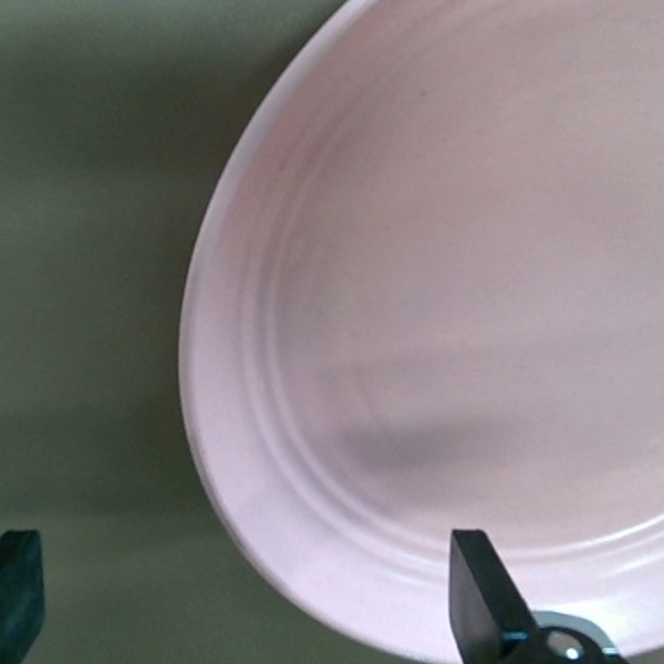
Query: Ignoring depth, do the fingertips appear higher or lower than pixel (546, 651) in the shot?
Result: In the shot, the fingertips appear higher than pixel (546, 651).
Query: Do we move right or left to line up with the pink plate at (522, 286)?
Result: Right, no doubt.
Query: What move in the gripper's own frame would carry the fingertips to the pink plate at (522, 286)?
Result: Move the gripper 0.066 m right, 0.061 m up and 0.009 m forward.
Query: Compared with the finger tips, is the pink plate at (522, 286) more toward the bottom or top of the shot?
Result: The pink plate at (522, 286) is closer to the top edge than the finger tips.
